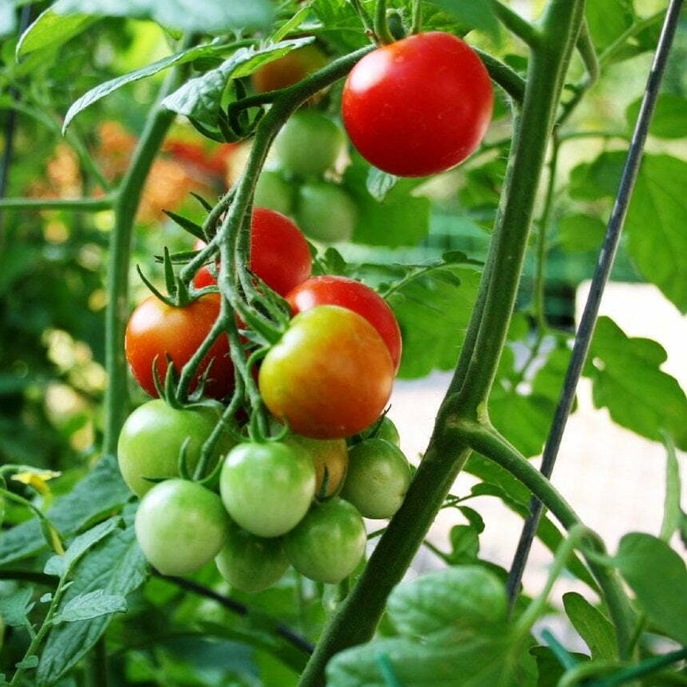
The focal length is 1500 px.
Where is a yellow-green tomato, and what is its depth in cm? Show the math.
Pixel: (164, 442)
Opposite edges: (119, 462), (218, 419)
Apparent span = sqrt((218 - 119)^2 + (462 - 419)^2) = 108 px
True span: about 2.4 cm
Distance from the camera = focal length * true span / apparent span = 1500 * 2.4 / 108 = 33.3 cm
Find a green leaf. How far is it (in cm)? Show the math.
Pixel: (88, 578)
Opposite edges: (46, 682), (135, 507)
Apparent span = sqrt((135 - 46)^2 + (682 - 507)^2) = 196 px
True span: about 4.9 cm
Distance from the camera = focal length * true span / apparent span = 1500 * 4.9 / 196 = 37.5 cm
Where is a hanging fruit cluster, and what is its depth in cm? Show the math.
Pixel: (261, 411)
Opposite edges: (258, 188), (264, 588)
Apparent span = sqrt((264 - 258)^2 + (588 - 188)^2) = 400 px
True span: about 8.7 cm
Distance from the camera = focal length * true span / apparent span = 1500 * 8.7 / 400 = 32.6 cm
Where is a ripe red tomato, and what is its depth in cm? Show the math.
Pixel: (417, 104)
Opposite edges: (350, 137), (486, 71)
Apparent span = sqrt((486 - 350)^2 + (137 - 71)^2) = 151 px
True span: about 3.4 cm
Distance from the camera = focal length * true span / apparent span = 1500 * 3.4 / 151 = 33.8 cm
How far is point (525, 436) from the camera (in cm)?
47.7
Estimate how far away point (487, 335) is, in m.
0.346
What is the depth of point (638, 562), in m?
0.299
